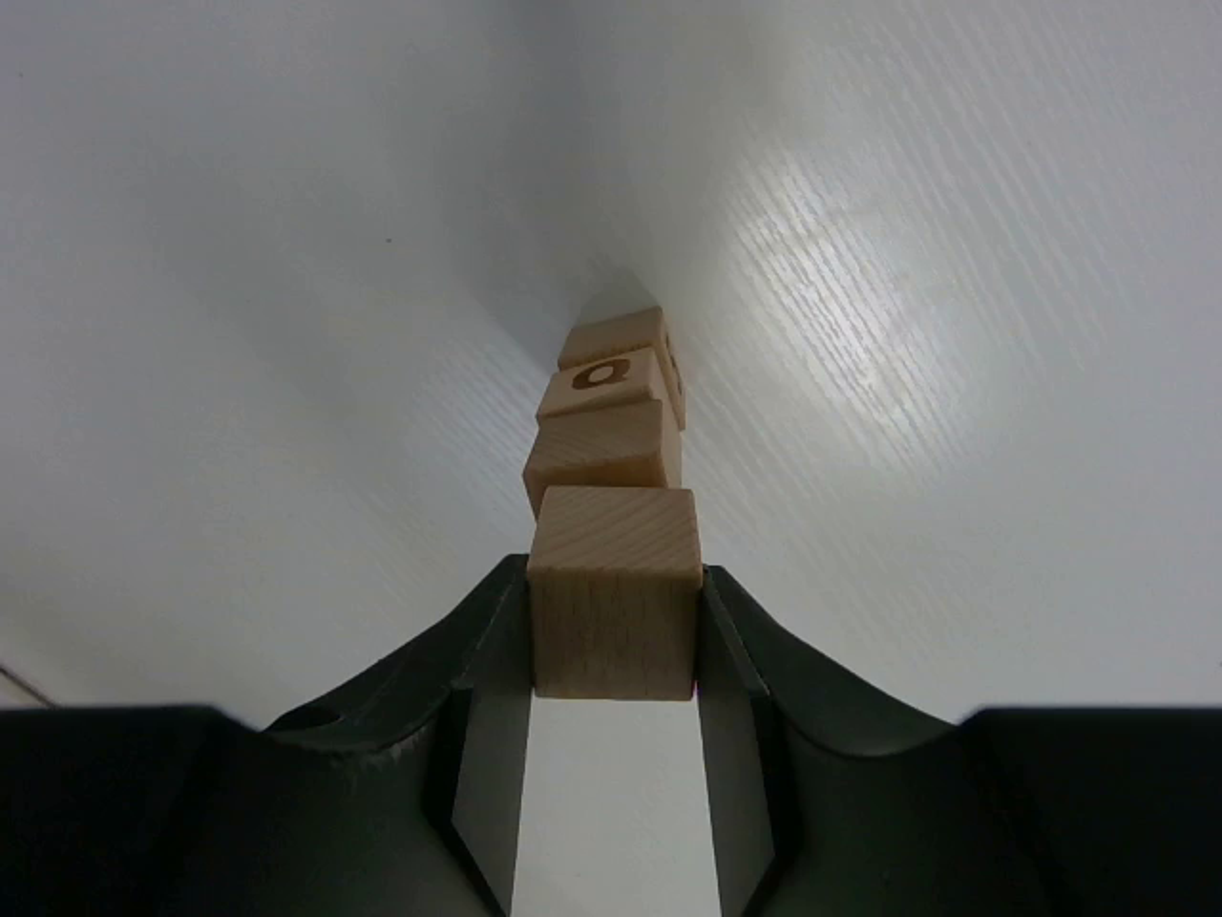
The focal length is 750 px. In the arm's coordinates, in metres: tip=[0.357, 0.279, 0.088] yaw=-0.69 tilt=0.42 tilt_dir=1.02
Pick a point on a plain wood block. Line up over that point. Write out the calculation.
Plain wood block: pixel (613, 572)
Where the gripper would land: (610, 577)
Gap right in the picture: about 0.001 m
Gap up in the picture: about 0.011 m
Picture right, in the arm's axes = (cos(yaw), sin(yaw)) = (cos(-0.69), sin(-0.69)) = (0.771, -0.637)
Picture up, in the arm's axes = (-sin(yaw), cos(yaw)) = (0.637, 0.771)
Move = gap right * picture right + gap up * picture up = 0.001 * (0.771, -0.637) + 0.011 * (0.637, 0.771) = (0.008, 0.008) m
Target = tip + move = (0.357, 0.279) + (0.008, 0.008) = (0.365, 0.287) m
Length of the move = sqrt(0.008^2 + 0.008^2) = 0.011 m
Lined up before the move (within 0.02 m)? 0.011 < 0.02, so yes
